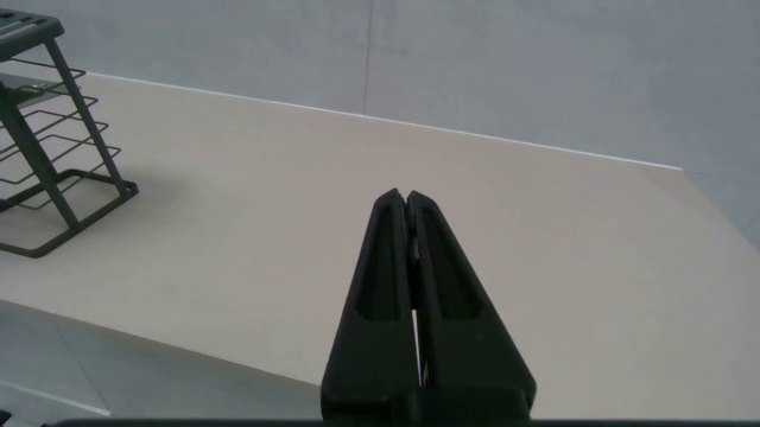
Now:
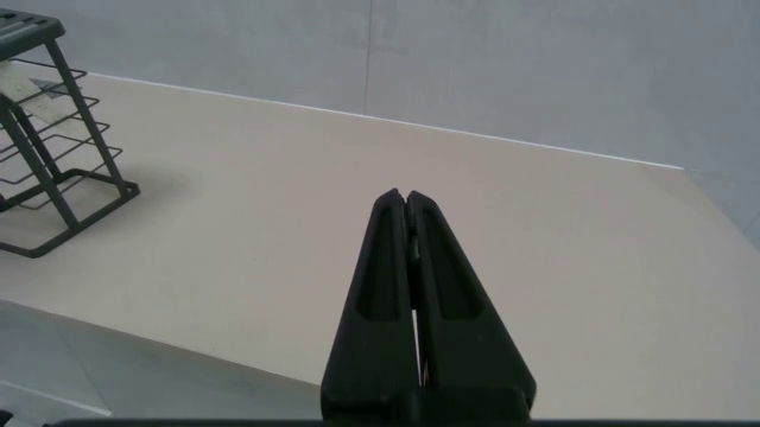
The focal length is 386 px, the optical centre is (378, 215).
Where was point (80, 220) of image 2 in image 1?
[80, 219]
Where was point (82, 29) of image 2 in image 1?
[82, 28]
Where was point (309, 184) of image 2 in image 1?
[309, 184]
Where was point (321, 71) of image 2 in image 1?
[320, 71]
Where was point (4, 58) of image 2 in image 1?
[3, 59]
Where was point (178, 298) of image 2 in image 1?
[178, 298]
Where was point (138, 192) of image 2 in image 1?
[136, 192]
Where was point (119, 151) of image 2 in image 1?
[117, 150]
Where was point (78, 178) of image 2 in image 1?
[76, 178]
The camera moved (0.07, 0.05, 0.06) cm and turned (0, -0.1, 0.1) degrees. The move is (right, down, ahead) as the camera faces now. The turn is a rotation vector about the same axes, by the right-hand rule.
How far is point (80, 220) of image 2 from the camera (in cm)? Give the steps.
In image 1: (80, 219)
Lens distortion: small
Corrected for the turn = (80, 219) rotated by (0, 0.1, -0.1) degrees = (81, 220)
Parallax in x = 81 - 80 = 1 px, too small to triangulate
Estimated depth ≈ 45.3 cm
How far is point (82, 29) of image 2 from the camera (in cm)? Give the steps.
In image 1: (82, 28)
Lens distortion: small
Corrected for the turn = (82, 28) rotated by (0, 0.1, -0.1) degrees = (83, 29)
Parallax in x = 83 - 82 = 1 px, too small to triangulate
Estimated depth ≈ 81.0 cm
